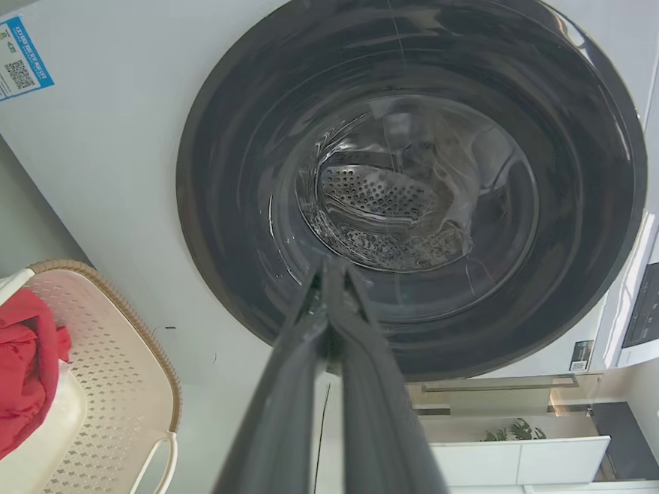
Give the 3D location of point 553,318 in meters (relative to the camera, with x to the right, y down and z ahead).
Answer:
(0.247, 0.079, 0.399)

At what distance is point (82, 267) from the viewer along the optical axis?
36.1cm

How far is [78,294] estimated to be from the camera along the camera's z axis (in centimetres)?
38.3

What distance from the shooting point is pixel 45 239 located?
1.525ft

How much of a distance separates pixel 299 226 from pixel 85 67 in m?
0.265

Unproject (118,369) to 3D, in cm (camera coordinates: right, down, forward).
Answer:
(-27.6, 16.1, 46.7)

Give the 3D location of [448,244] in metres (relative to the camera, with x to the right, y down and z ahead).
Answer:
(0.143, -0.002, 0.439)

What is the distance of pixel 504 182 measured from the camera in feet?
1.181

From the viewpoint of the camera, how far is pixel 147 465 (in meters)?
0.439

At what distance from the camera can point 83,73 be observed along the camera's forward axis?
1.129ft

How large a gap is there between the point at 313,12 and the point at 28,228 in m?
0.429

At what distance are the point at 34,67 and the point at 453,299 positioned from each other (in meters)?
0.523

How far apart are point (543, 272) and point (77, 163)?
1.697 feet

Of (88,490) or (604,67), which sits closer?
(604,67)

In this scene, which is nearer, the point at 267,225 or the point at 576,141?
the point at 576,141

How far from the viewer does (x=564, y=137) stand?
11.62 inches

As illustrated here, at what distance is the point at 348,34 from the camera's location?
28.4 centimetres

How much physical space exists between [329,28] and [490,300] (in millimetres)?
336

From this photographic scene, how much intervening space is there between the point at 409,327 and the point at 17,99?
52.0 cm

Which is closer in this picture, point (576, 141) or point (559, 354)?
point (576, 141)

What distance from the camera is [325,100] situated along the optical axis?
12.96 inches
